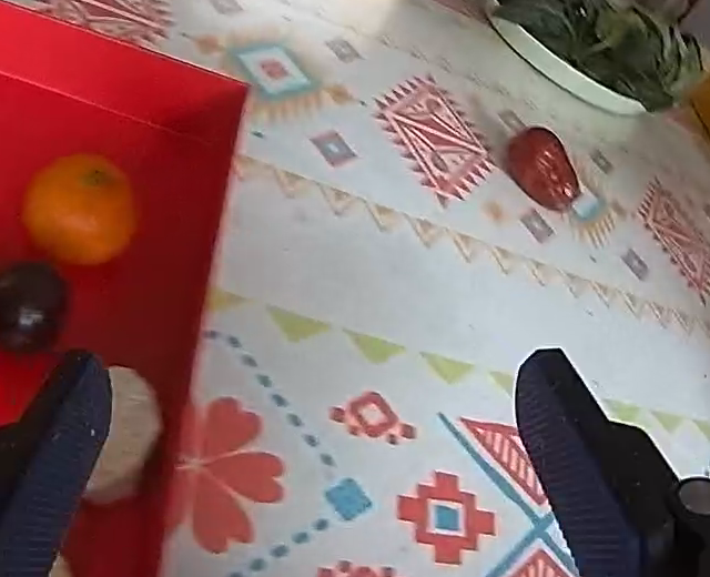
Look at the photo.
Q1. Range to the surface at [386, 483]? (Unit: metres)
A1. 0.219 m

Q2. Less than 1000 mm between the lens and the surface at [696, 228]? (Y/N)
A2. Y

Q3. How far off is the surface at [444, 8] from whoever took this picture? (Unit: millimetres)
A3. 460 mm

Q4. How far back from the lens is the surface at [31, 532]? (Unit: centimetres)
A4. 8.5 cm

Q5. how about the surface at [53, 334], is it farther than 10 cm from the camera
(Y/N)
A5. Y

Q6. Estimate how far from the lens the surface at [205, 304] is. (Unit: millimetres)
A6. 182 mm

